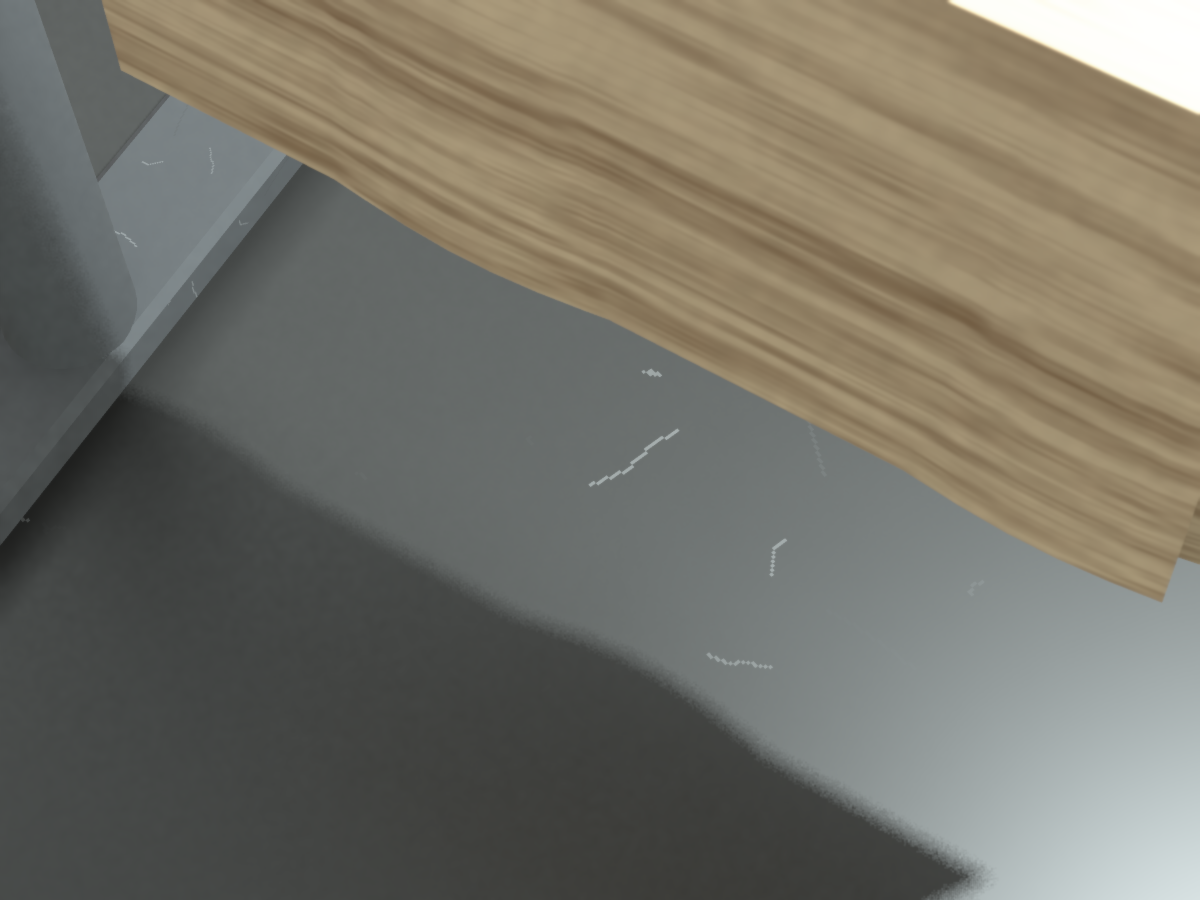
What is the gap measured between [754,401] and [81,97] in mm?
159

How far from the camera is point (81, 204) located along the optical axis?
1.605ft

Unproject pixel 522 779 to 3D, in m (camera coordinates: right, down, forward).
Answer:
(-0.014, 0.060, 0.493)

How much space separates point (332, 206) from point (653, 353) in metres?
0.075

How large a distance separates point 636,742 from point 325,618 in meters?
0.064

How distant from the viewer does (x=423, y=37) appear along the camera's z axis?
0.333 m

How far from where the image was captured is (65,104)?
47.2cm

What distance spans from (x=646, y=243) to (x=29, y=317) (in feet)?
0.657

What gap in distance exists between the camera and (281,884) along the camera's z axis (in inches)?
19.11

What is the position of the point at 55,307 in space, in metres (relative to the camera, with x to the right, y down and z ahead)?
(-0.101, -0.026, 0.506)

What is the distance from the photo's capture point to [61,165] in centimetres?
47.6

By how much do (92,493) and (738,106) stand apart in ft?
0.818

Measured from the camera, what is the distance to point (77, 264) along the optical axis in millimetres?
499

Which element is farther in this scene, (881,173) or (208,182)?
(208,182)

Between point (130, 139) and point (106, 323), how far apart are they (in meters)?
0.051

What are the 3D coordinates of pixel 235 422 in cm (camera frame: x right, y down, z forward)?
(-7.1, -0.5, 53.2)

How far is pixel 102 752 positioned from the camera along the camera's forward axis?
499mm

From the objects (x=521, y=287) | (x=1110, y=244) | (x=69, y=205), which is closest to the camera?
(x=1110, y=244)

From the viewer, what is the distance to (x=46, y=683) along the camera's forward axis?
50.6 centimetres

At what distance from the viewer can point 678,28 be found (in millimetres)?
303

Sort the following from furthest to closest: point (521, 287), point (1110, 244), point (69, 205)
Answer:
point (521, 287) → point (69, 205) → point (1110, 244)

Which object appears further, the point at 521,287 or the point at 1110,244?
the point at 521,287

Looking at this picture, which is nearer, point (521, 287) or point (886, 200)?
point (886, 200)
